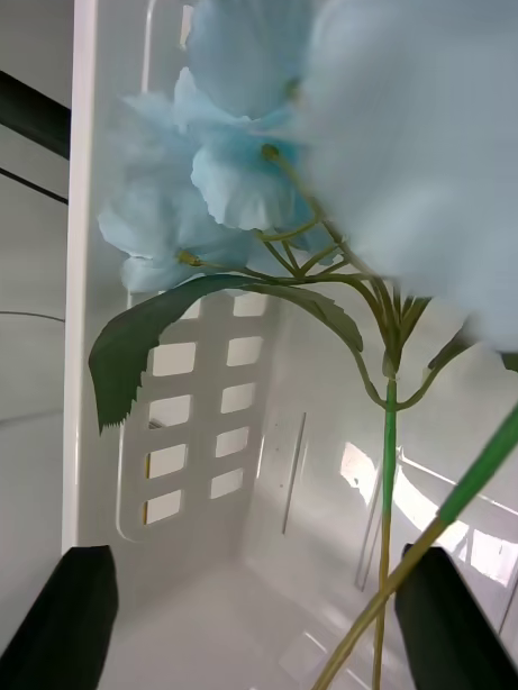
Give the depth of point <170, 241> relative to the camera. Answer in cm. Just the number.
15.1
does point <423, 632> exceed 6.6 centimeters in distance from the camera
Yes
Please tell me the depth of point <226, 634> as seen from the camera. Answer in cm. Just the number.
22.3
